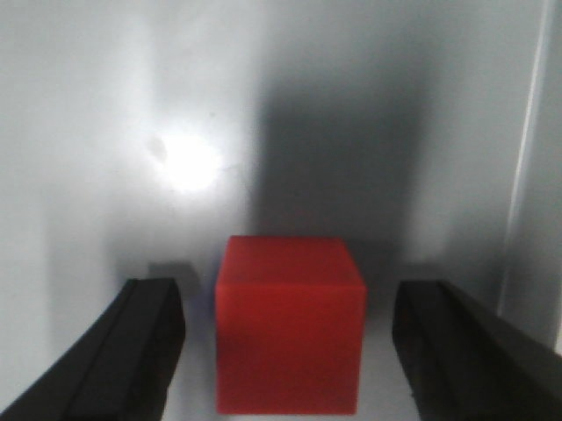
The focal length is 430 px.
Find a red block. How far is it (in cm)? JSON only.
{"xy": [291, 293], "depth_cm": 10.2}
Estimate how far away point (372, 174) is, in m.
0.135
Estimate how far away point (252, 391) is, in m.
0.107
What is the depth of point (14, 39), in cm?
12.6
